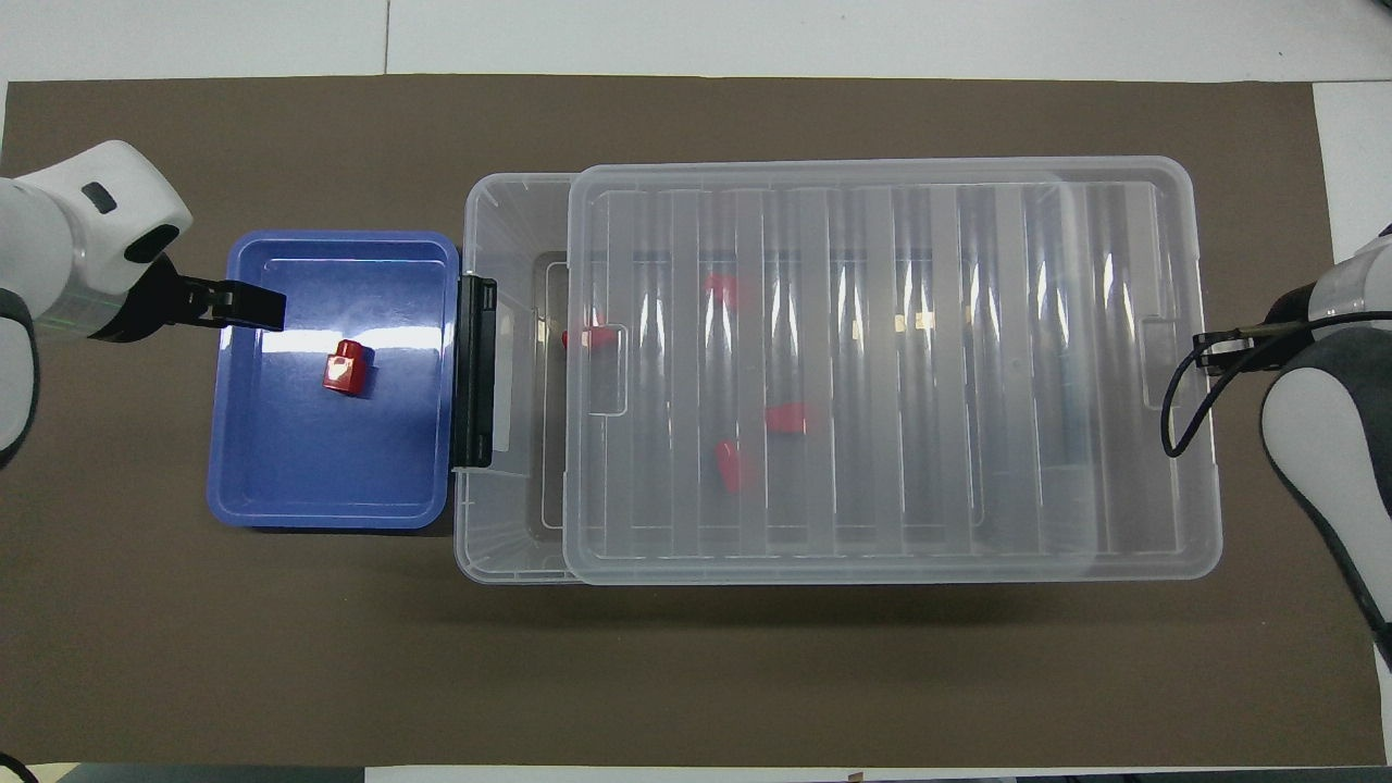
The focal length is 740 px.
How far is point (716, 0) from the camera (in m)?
0.915
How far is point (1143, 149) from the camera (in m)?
0.887
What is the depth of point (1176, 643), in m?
0.825
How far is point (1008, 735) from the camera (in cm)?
81.4
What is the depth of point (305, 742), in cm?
81.0
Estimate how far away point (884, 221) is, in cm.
69.7
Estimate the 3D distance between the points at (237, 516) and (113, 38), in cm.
62.1
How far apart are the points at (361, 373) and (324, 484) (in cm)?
13.2
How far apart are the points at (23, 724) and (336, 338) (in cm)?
53.1
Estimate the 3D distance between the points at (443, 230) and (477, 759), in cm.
59.9
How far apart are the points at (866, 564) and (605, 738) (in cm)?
37.0
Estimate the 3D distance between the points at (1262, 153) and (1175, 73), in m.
0.139
